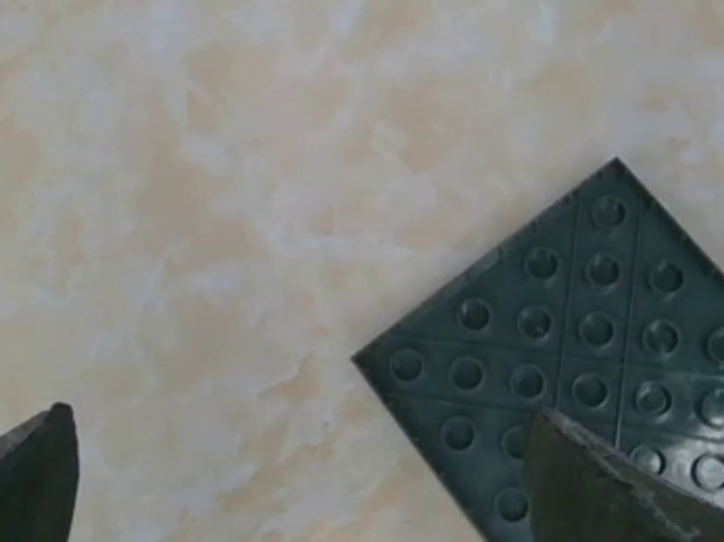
1. depth of pixel [328, 61]
Measure in cm.
39.3
2. distance from camera to pixel [134, 46], in cm?
41.0
3. What's the camera's distance to pixel [564, 111], in cm?
37.1
4. Please report the distance between the lens and pixel [718, 313]. Measure in cm.
33.4
5. From pixel [564, 111], how far is pixel [328, 61], in cm?
10.2
6. Camera distance of pixel [414, 290], in cm?
36.4
7. Give me the range from the camera to pixel [101, 384]. Measure in cm.
37.6
